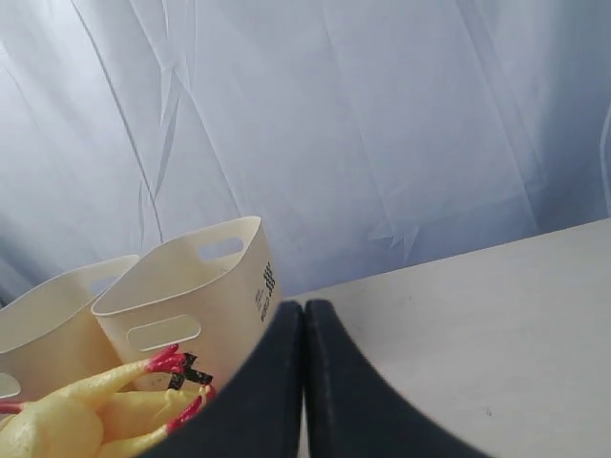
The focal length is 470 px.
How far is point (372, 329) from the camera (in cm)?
56.5
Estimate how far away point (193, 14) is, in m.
0.741
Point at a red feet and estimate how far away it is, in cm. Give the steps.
Location: (168, 362)
Edge pixels: (166, 348), (166, 372)
Apparent span = 372 − 348 = 24 px
Physical span ≈ 2.1 cm
Depth = focal length × physical span ÷ apparent span = 470 × 2.1 ÷ 24 = 41.1 cm
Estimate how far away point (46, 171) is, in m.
0.879
